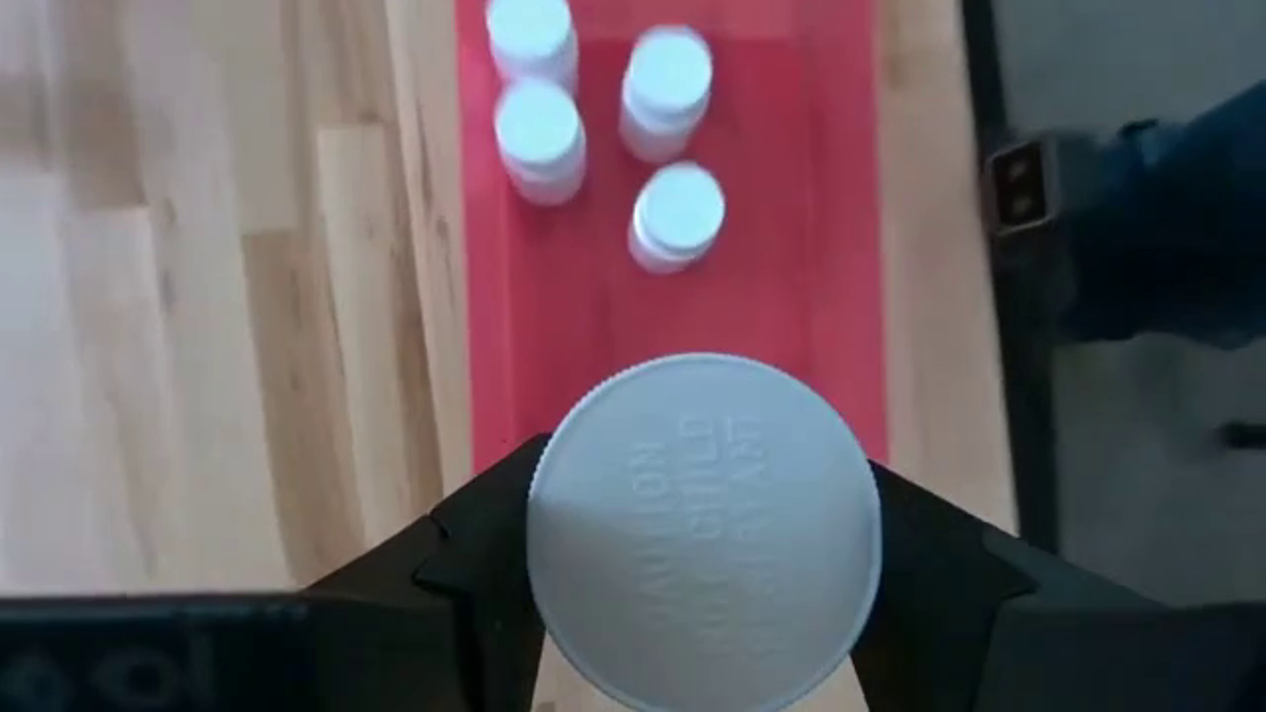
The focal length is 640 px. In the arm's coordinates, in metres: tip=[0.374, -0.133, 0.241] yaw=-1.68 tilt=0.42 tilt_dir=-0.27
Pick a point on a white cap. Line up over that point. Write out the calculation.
White cap: at (705, 497)
Spot straight below the gripper: (696, 472)
Gap right in the image ≈ -0.004 m
Gap up in the image ≈ 0.001 m
Image right, in the arm's axes = (cos(yaw), sin(yaw)) = (cos(-1.68), sin(-1.68)) = (-0.109, -0.994)
Image up, in the arm's axes = (-sin(yaw), cos(yaw)) = (0.994, -0.109)
Move = gap right × image right + gap up × image up = -0.004 × (-0.109, -0.994) + 0.001 × (0.994, -0.109) = (0.001, 0.004) m
Target = tip + move = (0.374, -0.133) + (0.001, 0.004) = (0.375, -0.129) m
Length of the move = √(0.001² + 0.004²) = 0.004 m
Lined up already (within 0.02 m)? 0.004 < 0.02, so yes
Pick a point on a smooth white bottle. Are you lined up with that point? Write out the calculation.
Smooth white bottle: at (535, 42)
Spot straight below the gripper: (696, 472)
Gap right in the image ≈ -0.042 m
Gap up in the image ≈ 0.166 m
Image right, in the arm's axes = (cos(yaw), sin(yaw)) = (cos(-1.68), sin(-1.68)) = (-0.109, -0.994)
Image up, in the arm's axes = (-sin(yaw), cos(yaw)) = (0.994, -0.109)
Move = gap right × image right + gap up × image up = -0.042 × (-0.109, -0.994) + 0.166 × (0.994, -0.109) = (0.170, 0.024) m
Target = tip + move = (0.374, -0.133) + (0.170, 0.024) = (0.544, -0.109) m
Length of the move = √(0.170² + 0.024²) = 0.172 m
Lined up (within 0.02 m)? 0.172 ≥ 0.02, so no
